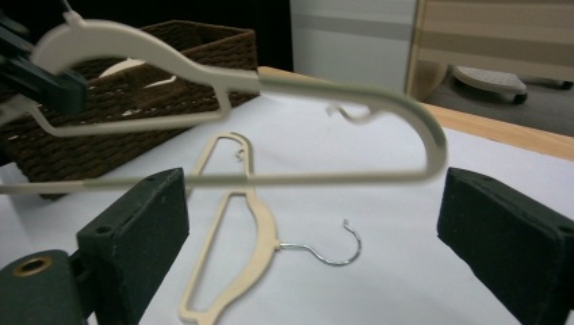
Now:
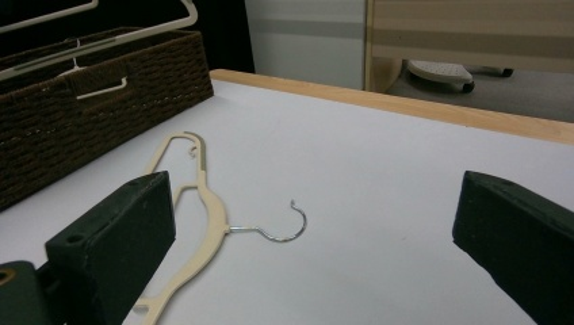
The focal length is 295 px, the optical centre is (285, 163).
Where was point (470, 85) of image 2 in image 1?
[522, 97]
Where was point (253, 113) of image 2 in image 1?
[302, 117]
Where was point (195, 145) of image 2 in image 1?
[242, 148]
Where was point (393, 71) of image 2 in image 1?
[437, 76]
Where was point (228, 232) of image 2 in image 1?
[278, 248]
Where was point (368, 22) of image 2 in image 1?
[418, 24]
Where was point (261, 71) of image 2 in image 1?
[301, 69]
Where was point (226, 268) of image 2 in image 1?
[276, 288]
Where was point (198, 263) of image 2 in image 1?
[248, 279]
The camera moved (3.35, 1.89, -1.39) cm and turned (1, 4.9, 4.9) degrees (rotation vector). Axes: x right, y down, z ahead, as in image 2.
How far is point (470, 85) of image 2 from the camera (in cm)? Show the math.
In image 1: (522, 97)
Lens distortion: small
Corrected for the turn = (522, 97) rotated by (-1, -4.9, -4.9) degrees = (477, 89)
Disparity in x = 477 - 470 = 7 px, too small to triangulate
Depth ≈ 165.9 cm
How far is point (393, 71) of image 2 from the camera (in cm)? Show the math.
In image 1: (437, 76)
Lens distortion: small
Corrected for the turn = (437, 76) rotated by (-1, -4.9, -4.9) degrees = (398, 74)
Disparity in x = 398 - 393 = 5 px, too small to triangulate
Depth ≈ 183.7 cm
